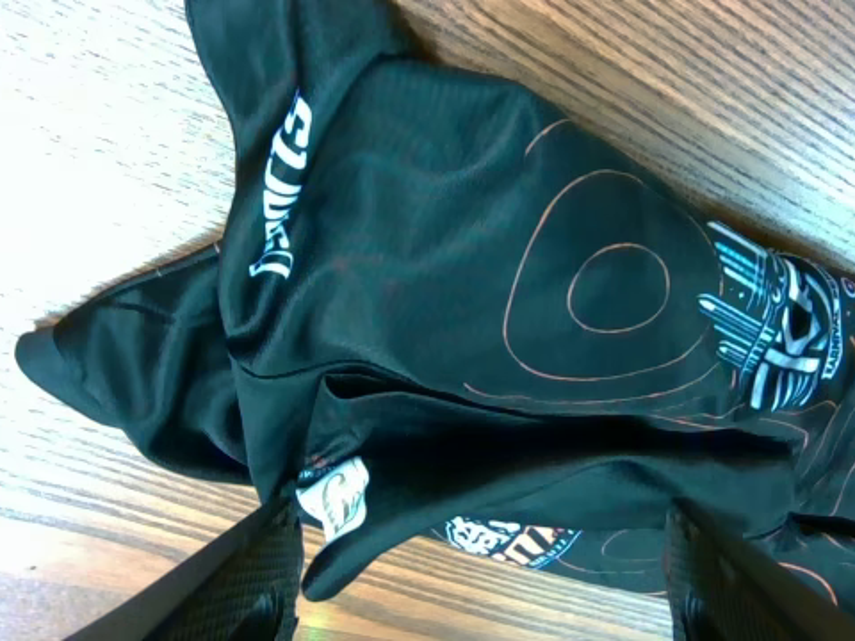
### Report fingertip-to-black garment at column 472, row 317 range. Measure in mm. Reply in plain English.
Straight-line range from the fingertips to the black garment: 67 millimeters.

